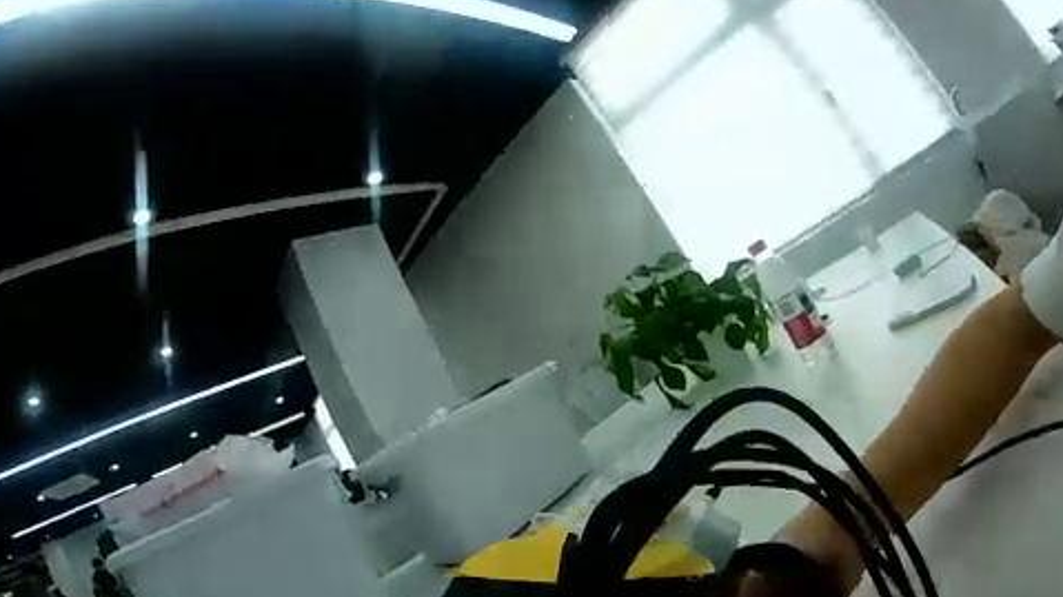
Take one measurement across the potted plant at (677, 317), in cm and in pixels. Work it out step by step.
Real span: about 30.5 cm
Opposite edges: (641, 267), (716, 372)
Span in the image = sqrt((716 - 641)^2 + (372 - 267)^2) = 129 px
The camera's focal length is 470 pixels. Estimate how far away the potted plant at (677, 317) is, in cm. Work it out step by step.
Distance = focal length * real span / span in the image = 470 * 30.5 / 129 = 111.1 cm
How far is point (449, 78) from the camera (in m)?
2.65
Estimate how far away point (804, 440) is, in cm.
47.8
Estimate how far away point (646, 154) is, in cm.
275.2
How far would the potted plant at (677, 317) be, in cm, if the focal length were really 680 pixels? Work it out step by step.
Distance = focal length * real span / span in the image = 680 * 30.5 / 129 = 160.8 cm
